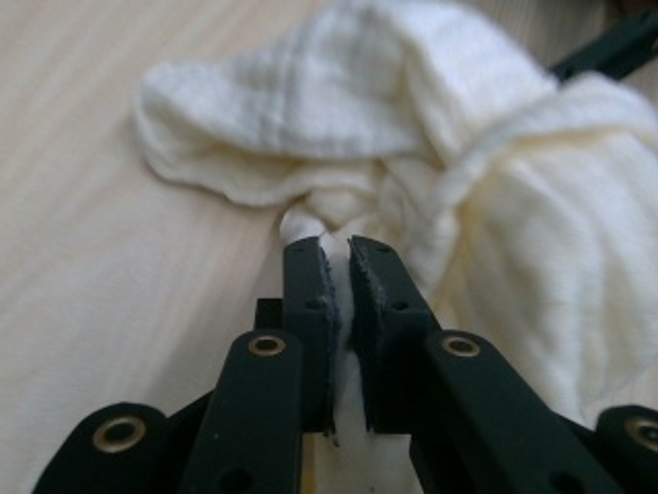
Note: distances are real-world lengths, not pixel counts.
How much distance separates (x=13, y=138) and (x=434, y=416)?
5.97 inches

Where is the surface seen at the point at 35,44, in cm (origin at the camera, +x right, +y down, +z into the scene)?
(-10.9, -7.5, 15.7)

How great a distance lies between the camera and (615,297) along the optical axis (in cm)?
8.5

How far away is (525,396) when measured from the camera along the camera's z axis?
63mm

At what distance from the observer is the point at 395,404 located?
8.3 cm

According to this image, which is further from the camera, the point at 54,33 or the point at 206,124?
the point at 54,33

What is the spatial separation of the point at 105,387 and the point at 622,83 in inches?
9.52

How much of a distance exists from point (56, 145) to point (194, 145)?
51mm

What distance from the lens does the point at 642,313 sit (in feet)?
0.277

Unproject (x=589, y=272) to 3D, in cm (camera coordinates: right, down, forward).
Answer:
(4.6, 0.5, 8.3)

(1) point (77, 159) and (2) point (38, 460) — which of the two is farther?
(1) point (77, 159)

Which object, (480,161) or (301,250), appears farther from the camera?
(301,250)

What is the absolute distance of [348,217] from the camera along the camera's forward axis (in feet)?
0.441

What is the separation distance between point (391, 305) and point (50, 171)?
120 mm

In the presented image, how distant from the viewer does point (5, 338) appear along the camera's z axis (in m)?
0.114

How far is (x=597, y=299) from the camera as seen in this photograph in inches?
3.34

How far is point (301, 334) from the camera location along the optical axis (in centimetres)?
8.2

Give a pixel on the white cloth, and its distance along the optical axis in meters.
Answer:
[519,217], 0.087 meters
